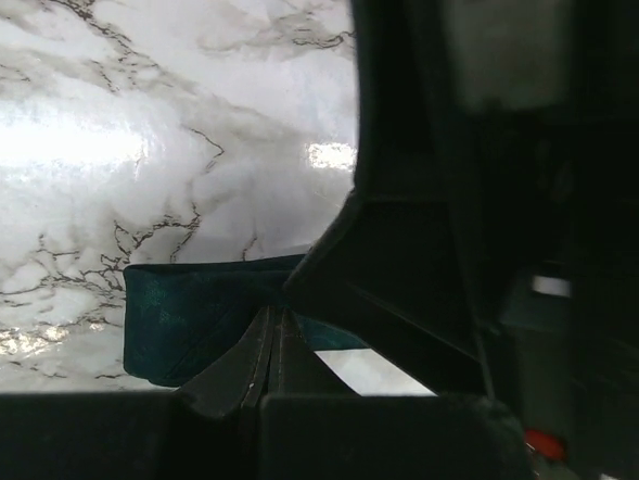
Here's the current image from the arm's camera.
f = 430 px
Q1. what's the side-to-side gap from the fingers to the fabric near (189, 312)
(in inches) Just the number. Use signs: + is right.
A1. -1.1

